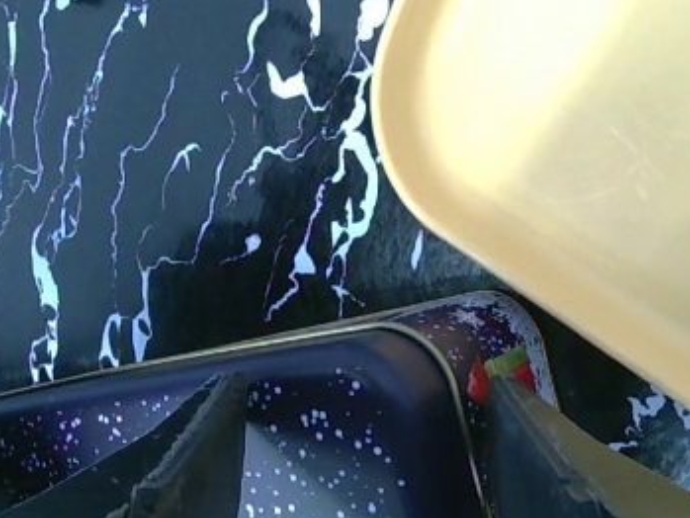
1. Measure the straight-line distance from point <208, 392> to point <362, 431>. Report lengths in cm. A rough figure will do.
3 centimetres
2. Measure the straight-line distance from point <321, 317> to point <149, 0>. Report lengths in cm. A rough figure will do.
12 centimetres
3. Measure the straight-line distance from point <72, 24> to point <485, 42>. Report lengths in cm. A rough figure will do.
17 centimetres
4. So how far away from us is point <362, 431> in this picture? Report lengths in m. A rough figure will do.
0.13 metres
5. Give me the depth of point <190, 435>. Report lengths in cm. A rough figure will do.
11 centimetres
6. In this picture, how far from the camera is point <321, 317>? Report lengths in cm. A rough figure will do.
22 centimetres
